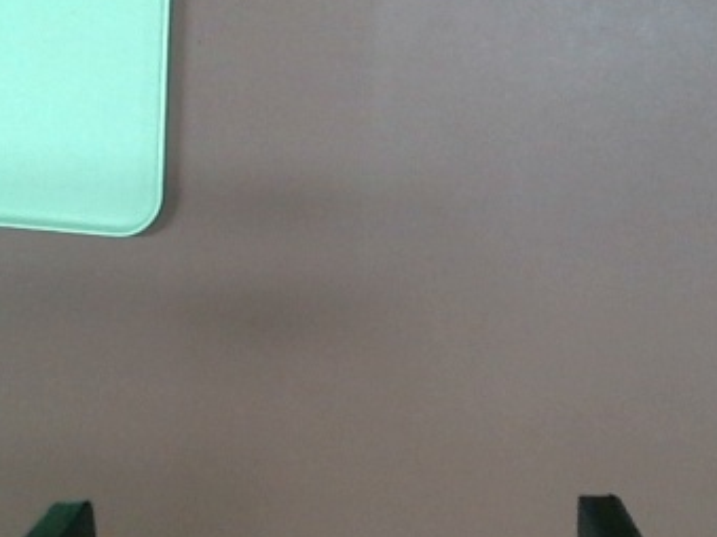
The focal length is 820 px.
what is distance of the spot at pixel (265, 400) to the camera -> 0.679 m
Estimate the distance from the camera to the spot at pixel (660, 256). -> 0.622 m
Let me check the distance from the spot at pixel (138, 39) to the spot at pixel (326, 58). -> 0.144 m
What's the distance from my viewpoint to the spot at pixel (138, 39)? -> 0.618 m
